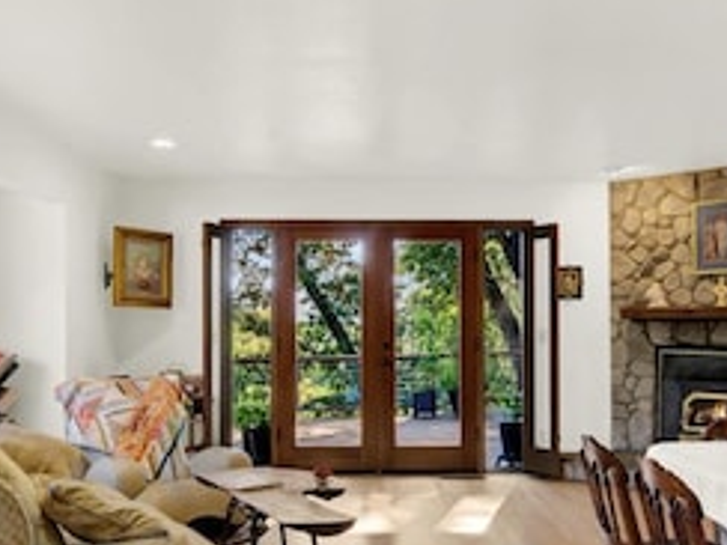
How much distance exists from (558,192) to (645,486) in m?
4.44

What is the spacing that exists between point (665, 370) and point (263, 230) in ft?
11.0

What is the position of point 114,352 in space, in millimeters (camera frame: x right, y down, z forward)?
(-1928, 648, 6326)

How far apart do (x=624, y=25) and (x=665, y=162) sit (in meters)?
2.88

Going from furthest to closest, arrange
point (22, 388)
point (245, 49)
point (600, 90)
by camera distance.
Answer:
1. point (22, 388)
2. point (600, 90)
3. point (245, 49)

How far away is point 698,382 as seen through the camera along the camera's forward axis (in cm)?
605

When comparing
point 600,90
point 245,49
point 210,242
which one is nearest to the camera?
point 245,49

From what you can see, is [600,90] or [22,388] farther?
[22,388]

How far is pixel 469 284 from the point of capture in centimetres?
655

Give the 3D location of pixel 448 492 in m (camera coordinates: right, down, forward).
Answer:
(0.63, 1.64, 5.84)

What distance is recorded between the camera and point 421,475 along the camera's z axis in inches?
253

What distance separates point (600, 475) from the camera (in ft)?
9.17

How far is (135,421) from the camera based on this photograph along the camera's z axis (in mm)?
4529

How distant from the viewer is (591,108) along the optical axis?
4.40m

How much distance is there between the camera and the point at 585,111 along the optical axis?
14.7 feet

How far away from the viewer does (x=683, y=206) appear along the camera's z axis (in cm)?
623

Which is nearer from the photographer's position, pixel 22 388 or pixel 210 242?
pixel 22 388

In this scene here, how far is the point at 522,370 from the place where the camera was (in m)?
6.54

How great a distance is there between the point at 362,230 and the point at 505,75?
9.56ft

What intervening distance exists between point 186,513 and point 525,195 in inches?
156

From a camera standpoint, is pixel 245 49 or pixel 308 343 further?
pixel 308 343

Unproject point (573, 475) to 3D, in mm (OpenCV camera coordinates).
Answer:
(1675, 1622, 6280)

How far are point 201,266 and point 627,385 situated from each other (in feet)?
11.5
